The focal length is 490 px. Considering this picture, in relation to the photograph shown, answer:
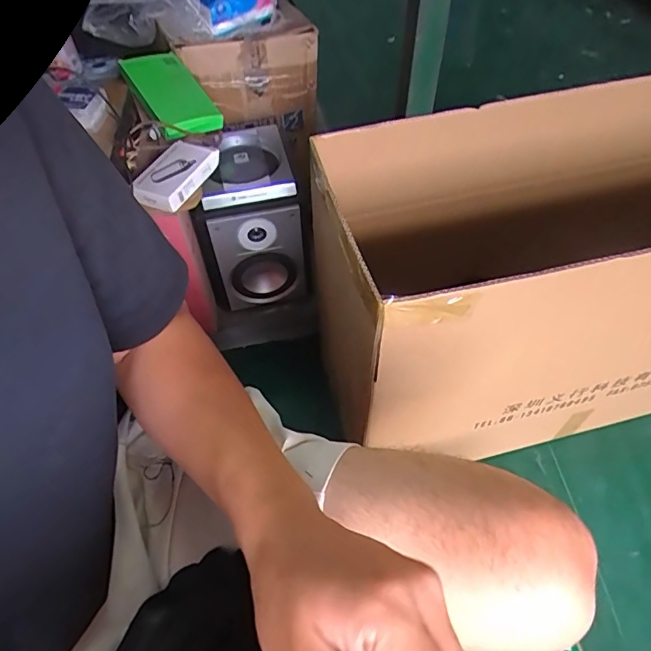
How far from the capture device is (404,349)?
552mm

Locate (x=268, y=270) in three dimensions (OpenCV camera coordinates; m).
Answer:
(-0.101, -0.098, 0.886)

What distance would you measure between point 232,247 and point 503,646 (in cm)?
66.1

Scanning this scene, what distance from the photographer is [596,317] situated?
2.016 ft

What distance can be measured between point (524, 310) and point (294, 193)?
407 mm

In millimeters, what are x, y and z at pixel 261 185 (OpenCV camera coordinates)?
(-101, -221, 779)

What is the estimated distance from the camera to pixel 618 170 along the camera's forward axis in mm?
795

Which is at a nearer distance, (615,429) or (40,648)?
(40,648)

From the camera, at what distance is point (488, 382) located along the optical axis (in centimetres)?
69.6

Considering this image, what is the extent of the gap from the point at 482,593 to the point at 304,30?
89.0 centimetres

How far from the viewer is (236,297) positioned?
925mm

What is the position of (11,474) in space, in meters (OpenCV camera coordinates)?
(-0.181, 0.086, 0.286)

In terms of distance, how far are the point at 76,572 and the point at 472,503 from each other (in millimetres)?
275

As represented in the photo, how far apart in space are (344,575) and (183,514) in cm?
24.6

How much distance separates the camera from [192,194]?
0.711 m

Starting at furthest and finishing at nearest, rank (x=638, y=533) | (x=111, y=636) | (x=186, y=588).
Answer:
(x=638, y=533), (x=186, y=588), (x=111, y=636)

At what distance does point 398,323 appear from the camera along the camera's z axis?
50.3 cm

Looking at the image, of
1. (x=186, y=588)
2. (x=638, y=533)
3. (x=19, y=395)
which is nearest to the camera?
(x=19, y=395)

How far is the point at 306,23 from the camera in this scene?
0.873 metres

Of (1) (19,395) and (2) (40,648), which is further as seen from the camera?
(2) (40,648)

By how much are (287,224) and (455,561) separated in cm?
60.1

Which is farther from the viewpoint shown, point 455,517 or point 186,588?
point 186,588

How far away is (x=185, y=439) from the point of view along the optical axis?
0.346 metres
